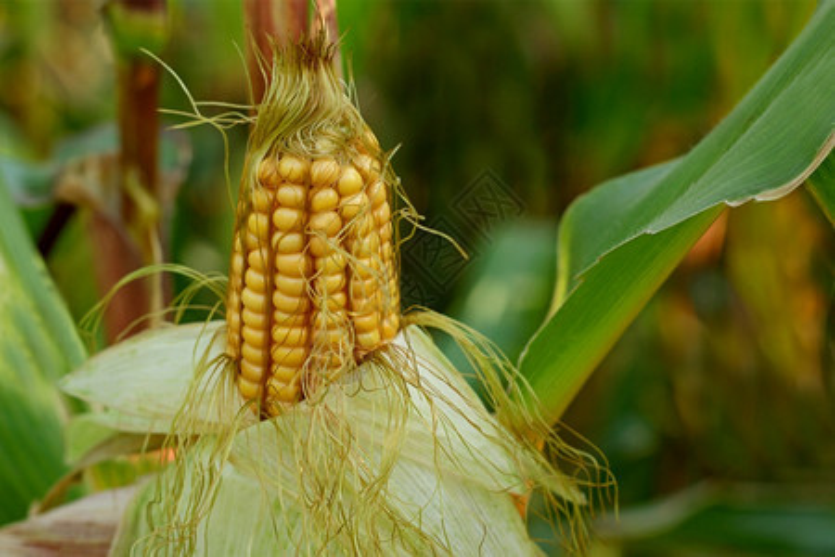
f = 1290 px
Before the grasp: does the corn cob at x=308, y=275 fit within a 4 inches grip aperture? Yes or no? Yes
